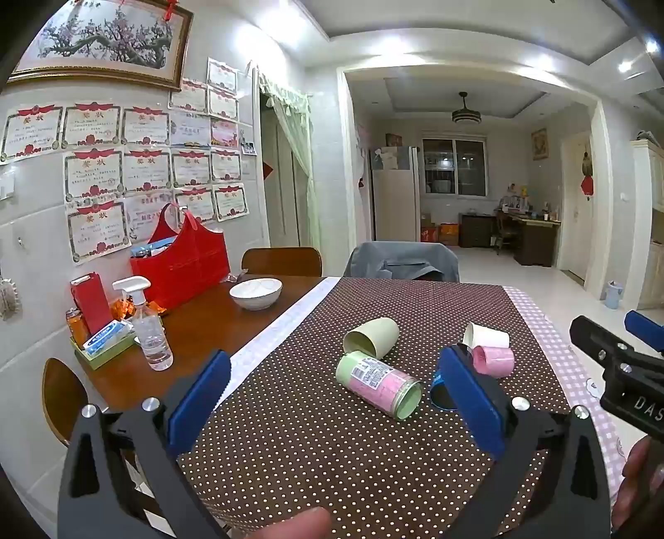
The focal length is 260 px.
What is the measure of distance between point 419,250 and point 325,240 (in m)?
1.589

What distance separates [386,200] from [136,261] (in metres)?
3.593

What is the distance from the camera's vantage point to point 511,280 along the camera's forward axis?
8.582ft

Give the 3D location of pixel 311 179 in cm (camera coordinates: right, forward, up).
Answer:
(-21.1, 235.0, 95.6)

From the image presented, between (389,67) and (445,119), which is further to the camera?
(445,119)

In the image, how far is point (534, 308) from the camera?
1.913 ft

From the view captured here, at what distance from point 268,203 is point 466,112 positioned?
3041 millimetres

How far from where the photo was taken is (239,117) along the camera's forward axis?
4.223ft

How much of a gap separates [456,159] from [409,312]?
4.799 metres

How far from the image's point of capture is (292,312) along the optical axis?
0.703m

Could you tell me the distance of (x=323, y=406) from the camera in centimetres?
37.1

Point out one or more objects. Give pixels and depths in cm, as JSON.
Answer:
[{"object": "spray bottle", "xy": [147, 328], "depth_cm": 43.2}]

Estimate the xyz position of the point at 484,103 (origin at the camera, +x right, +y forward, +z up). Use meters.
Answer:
(2.450, 2.871, 2.826)

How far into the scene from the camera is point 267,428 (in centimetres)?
32.6

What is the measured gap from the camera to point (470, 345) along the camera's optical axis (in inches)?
16.96

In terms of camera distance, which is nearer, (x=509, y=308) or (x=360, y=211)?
(x=509, y=308)

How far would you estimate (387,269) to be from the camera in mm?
1113

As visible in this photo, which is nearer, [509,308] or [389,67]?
[509,308]
